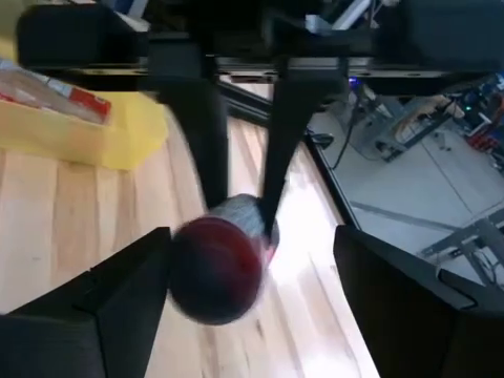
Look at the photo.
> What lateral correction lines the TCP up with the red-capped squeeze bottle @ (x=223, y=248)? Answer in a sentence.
The side offset from the fingertips to the red-capped squeeze bottle @ (x=223, y=248) works out to 13 mm left.
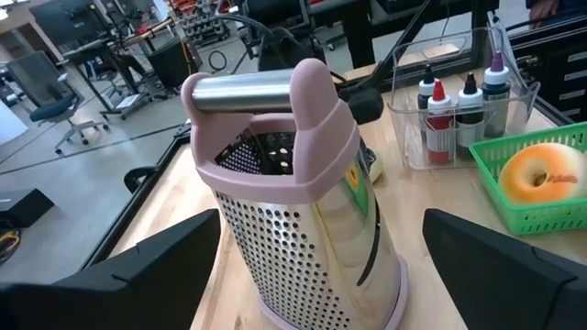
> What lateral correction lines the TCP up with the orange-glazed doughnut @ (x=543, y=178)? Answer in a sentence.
The side offset from the fingertips to the orange-glazed doughnut @ (x=543, y=178) works out to 248 mm right.
